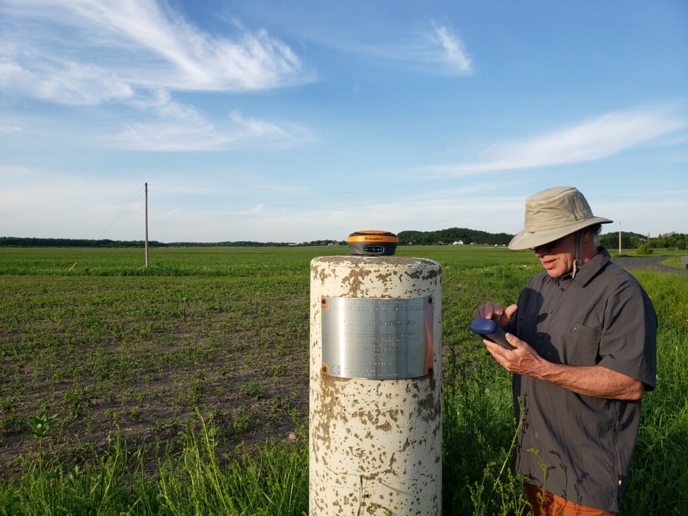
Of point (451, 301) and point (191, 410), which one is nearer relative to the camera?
point (191, 410)

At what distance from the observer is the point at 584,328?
7.01 ft

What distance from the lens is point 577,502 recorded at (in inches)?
83.3

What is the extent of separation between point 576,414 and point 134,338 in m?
9.56

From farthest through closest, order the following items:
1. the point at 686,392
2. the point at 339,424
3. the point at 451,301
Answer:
the point at 451,301
the point at 686,392
the point at 339,424

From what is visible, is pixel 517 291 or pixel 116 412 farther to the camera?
pixel 517 291

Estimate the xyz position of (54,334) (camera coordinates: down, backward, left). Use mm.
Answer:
(1623, -10234, 6104)

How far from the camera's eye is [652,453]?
11.8 ft

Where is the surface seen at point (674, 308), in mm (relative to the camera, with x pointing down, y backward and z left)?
(1161, -11250, -7660)

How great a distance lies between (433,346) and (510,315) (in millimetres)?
760

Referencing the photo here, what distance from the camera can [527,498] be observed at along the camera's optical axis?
2.41m

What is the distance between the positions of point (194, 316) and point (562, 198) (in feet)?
39.1

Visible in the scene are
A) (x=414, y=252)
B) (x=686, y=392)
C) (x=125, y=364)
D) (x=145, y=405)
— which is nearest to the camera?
(x=686, y=392)

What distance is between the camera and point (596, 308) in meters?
2.11

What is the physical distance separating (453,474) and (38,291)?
20.1 meters

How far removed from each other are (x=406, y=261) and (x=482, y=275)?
29489 mm

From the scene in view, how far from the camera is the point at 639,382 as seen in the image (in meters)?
1.99

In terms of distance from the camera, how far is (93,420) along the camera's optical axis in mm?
5484

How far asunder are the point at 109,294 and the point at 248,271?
15.3 metres

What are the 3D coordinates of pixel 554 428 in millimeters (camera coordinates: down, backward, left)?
(792, -2246, -976)

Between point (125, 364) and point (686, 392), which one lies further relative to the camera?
point (125, 364)

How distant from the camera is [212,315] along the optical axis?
1319cm

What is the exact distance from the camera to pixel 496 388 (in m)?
5.11
